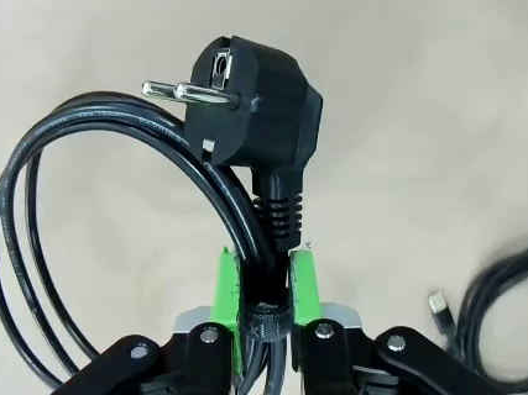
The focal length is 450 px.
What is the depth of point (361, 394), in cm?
10.1
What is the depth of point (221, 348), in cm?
9.9
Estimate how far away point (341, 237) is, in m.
0.322
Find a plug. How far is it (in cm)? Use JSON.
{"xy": [254, 109], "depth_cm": 12.6}
